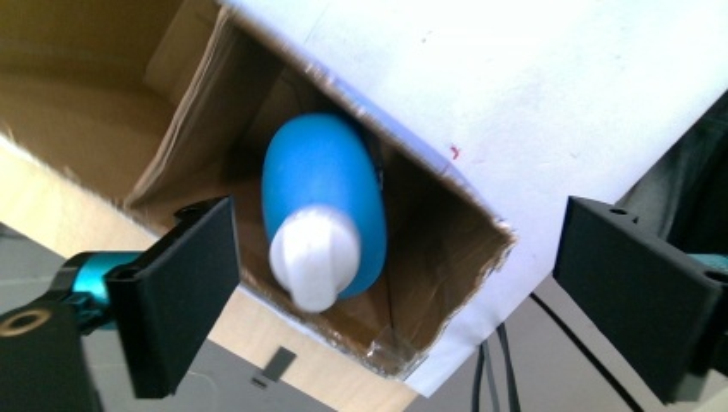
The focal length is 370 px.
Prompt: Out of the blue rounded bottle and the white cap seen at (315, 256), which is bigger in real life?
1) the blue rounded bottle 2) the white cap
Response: 1)

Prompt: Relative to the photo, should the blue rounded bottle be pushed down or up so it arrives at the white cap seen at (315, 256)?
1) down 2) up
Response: 1)

